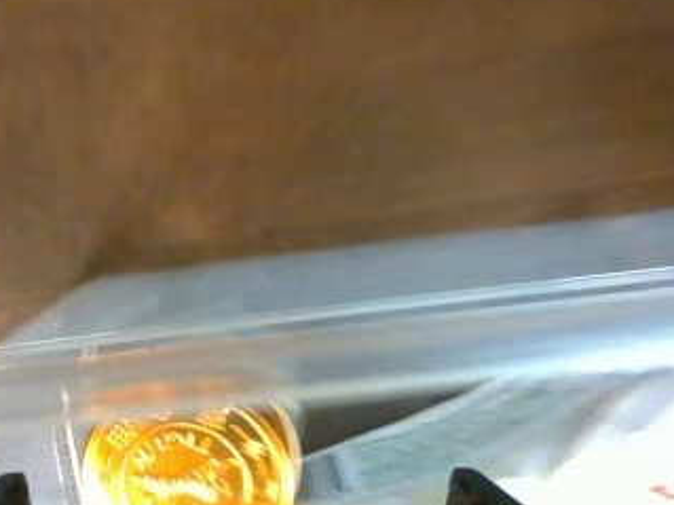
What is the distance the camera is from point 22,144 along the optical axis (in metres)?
0.165

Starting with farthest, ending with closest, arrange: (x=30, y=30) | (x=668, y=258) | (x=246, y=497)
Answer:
(x=668, y=258) > (x=30, y=30) > (x=246, y=497)

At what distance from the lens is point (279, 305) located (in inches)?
6.95

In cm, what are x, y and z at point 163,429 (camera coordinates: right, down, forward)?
(-3.6, 3.6, 13.6)

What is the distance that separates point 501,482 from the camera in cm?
18.2

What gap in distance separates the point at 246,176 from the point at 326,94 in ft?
0.092

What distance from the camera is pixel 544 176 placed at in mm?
178

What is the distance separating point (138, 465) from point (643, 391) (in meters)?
0.128

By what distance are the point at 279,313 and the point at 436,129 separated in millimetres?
60

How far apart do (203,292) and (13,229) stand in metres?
0.052

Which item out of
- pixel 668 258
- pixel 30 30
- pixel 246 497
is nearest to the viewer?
pixel 246 497

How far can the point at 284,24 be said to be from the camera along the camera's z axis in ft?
0.543

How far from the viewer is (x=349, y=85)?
0.556 ft

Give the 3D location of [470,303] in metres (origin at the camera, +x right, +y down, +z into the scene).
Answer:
(0.033, 0.013, 0.181)

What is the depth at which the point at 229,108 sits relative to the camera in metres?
0.168

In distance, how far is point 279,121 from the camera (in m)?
0.170

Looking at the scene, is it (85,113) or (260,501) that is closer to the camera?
(260,501)

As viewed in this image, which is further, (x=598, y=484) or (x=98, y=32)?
(x=598, y=484)

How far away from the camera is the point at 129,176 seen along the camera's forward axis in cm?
16.9

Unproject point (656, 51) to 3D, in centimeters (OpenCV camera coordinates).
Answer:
(7.5, -4.8, 17.5)

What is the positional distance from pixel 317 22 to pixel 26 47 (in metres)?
0.072

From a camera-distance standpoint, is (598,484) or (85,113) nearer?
(85,113)

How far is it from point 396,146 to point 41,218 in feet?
0.301
